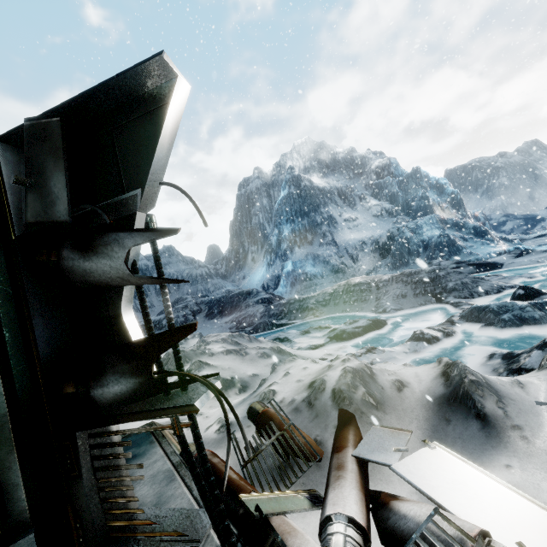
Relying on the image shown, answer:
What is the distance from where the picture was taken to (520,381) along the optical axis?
9.58ft

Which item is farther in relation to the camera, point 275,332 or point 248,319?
point 248,319

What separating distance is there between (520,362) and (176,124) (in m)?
6.13

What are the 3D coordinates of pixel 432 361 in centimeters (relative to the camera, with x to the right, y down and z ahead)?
(379, 211, 654)

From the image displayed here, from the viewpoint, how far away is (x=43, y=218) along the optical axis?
1.63 metres

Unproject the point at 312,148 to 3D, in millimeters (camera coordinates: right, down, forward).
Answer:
(7558, -24336, 53156)

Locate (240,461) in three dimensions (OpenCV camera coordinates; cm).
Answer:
(-33, 186, 271)

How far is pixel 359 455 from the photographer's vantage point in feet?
6.81

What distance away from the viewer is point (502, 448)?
2.27 metres

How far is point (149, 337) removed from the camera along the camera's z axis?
1.72 m

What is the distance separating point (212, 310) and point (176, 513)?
20.2 m

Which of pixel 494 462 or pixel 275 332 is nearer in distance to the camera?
pixel 494 462

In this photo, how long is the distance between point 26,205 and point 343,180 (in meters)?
52.9

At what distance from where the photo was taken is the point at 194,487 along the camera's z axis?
2.12m

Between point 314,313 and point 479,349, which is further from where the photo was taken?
point 314,313

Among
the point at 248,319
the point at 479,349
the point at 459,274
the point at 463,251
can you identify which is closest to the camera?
the point at 479,349

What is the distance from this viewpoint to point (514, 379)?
116 inches

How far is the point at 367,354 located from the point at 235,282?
4271 centimetres

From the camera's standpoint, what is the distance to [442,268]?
13.1m

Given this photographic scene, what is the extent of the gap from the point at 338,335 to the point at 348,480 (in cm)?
789

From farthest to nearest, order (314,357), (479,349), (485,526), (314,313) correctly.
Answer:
1. (314,313)
2. (314,357)
3. (479,349)
4. (485,526)

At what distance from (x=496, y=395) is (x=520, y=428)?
381 mm

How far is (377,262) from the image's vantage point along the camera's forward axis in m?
28.4
